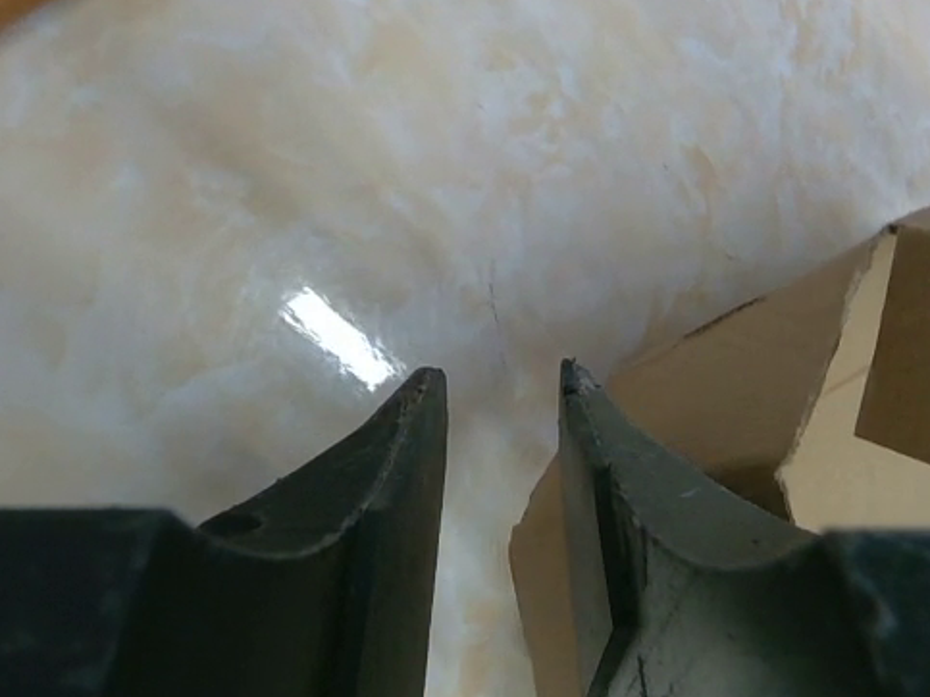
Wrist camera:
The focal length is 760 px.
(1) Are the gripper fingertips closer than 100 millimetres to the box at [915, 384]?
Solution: Yes
